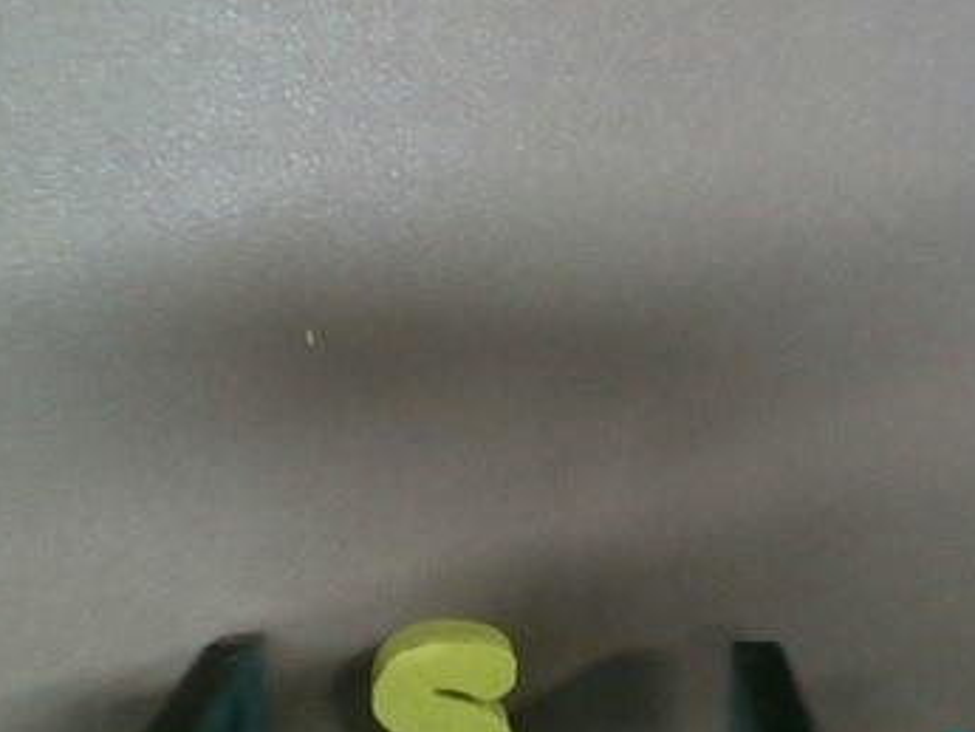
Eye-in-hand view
1. Say how the jaws should travel, in their own frame, to arrive at the yellow letter. A rough figure will do.
Roughly 1 cm to the left, 1 cm up and 1 cm back.
